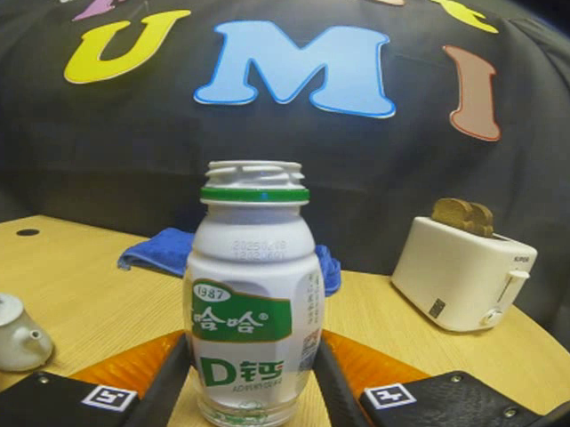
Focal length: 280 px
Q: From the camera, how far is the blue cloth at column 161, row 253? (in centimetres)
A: Approximately 45.1 cm.
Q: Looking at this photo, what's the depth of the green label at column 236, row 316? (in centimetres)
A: Approximately 9.9 cm.
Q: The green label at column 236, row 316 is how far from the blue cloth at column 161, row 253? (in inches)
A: Approximately 14.9 in.
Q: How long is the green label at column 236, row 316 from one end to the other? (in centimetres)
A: Approximately 3.8 cm.
